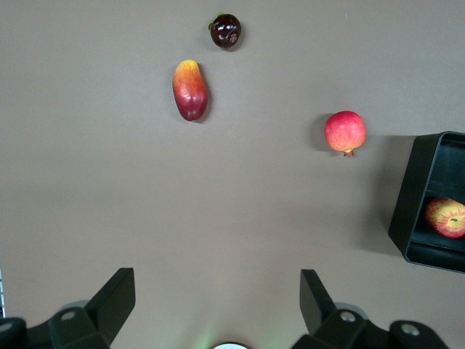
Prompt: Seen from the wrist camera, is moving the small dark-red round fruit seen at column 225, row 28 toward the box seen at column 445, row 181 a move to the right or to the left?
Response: right

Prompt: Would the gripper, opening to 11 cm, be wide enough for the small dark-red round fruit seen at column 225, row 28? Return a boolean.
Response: True

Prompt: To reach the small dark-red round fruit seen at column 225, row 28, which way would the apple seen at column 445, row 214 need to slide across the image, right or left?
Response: left

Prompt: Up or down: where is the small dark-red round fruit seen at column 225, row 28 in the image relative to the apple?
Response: up

